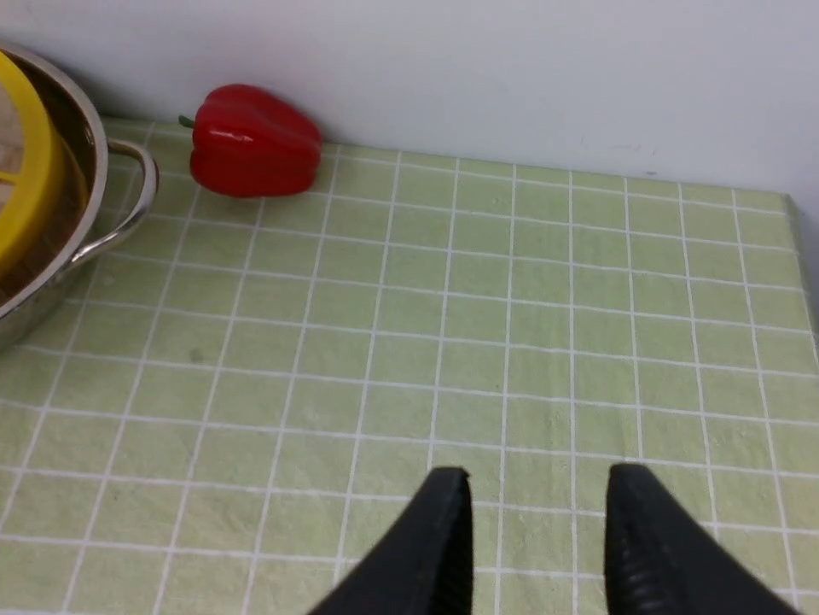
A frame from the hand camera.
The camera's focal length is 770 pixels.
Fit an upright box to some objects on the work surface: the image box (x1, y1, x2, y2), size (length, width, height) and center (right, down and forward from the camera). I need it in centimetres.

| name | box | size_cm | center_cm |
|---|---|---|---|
| red bell pepper | [180, 85, 322, 198] | [9.0, 5.7, 7.0] | [-11.1, -11.6, 59.4] |

